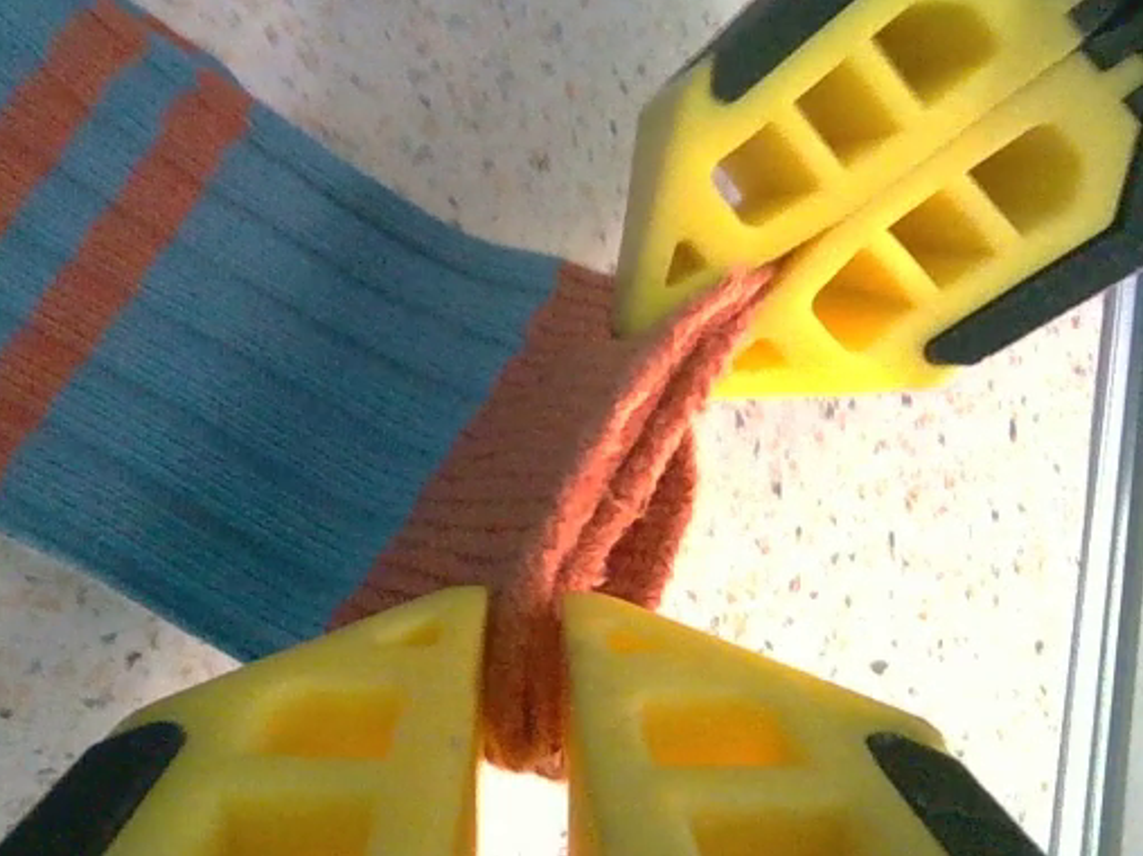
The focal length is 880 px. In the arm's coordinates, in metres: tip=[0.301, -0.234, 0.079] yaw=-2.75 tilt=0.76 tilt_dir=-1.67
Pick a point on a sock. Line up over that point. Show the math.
Sock: pixel (102, 309)
Going straight down, the gripper lands at: (523, 640)
Gap right in the picture ≈ -0.046 m
Gap up in the picture ≈ 0.042 m
Picture right, in the arm's axes = (cos(yaw), sin(yaw)) = (cos(-2.75), sin(-2.75)) = (-0.924, -0.382)
Picture up, in the arm's axes = (-sin(yaw), cos(yaw)) = (0.382, -0.924)
Move = gap right × picture right + gap up × picture up = -0.046 × (-0.924, -0.382) + 0.042 × (0.382, -0.924) = (0.059, -0.021) m
New position = tip + move = (0.301, -0.234) + (0.059, -0.021) = (0.360, -0.255) m
Length of the move = √(0.059² + (-0.021)²) = 0.063 m
Lined up to begin with (within 0.02 m)? 0.063 ≥ 0.02, so no
